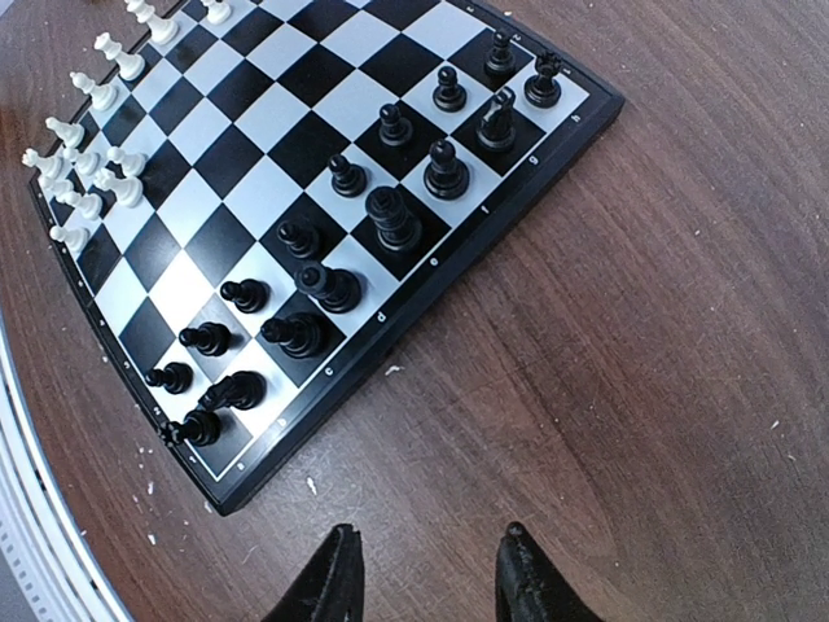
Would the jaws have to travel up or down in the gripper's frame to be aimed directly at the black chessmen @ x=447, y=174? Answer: Up
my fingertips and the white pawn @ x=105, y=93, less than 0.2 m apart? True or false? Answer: False
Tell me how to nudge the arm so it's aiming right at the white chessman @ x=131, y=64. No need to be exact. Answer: 0.19 m to the left and 0.15 m up
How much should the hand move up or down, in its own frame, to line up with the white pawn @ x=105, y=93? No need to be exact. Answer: 0.13 m up
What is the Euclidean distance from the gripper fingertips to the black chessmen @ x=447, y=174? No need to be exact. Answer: 0.13 m
